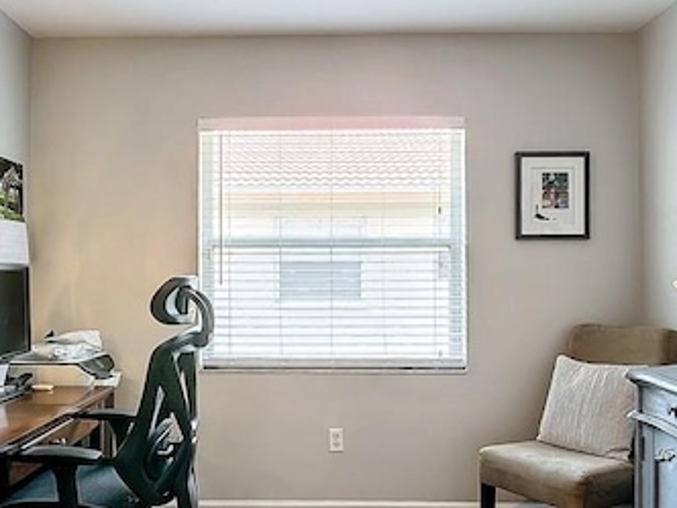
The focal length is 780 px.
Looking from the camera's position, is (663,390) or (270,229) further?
(270,229)

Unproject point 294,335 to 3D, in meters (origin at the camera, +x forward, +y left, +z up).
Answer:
(3.80, 0.22, -0.40)

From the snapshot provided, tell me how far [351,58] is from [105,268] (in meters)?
1.57

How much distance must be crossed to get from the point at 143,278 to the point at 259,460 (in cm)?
105

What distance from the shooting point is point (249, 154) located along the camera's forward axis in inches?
150

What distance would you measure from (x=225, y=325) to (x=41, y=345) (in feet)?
2.83

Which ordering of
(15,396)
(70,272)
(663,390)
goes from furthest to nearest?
(70,272)
(15,396)
(663,390)

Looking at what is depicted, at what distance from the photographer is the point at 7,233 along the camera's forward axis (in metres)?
3.38

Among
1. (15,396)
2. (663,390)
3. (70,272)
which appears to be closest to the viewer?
(663,390)

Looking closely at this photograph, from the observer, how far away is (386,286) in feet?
12.5

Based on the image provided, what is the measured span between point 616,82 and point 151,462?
284 cm

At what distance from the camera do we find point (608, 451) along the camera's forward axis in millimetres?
3255

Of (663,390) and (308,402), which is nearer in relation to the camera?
(663,390)

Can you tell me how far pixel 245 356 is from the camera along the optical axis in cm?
379

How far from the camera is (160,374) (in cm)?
230

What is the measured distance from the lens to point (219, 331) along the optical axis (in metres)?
3.79

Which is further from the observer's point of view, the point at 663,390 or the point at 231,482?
the point at 231,482

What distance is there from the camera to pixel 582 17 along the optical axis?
11.8 ft

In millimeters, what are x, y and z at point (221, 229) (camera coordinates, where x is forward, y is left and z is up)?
(3790, 577, 119)

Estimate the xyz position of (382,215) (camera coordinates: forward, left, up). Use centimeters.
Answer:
(382, -21, 19)

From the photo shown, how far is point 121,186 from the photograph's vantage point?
376 cm

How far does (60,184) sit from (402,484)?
2.22 metres

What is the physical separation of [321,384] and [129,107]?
165 cm
